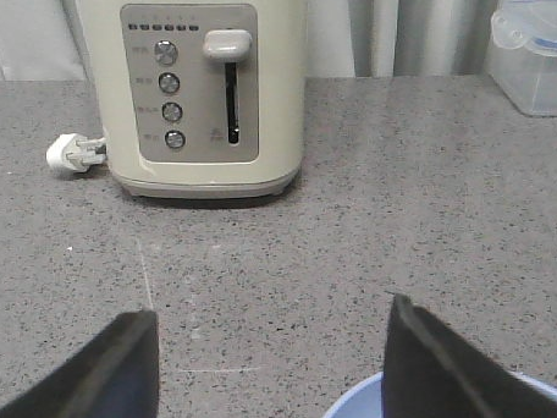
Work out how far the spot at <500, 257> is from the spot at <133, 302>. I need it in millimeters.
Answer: 244 mm
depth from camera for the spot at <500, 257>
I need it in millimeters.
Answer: 409 mm
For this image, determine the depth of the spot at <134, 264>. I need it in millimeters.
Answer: 400 mm
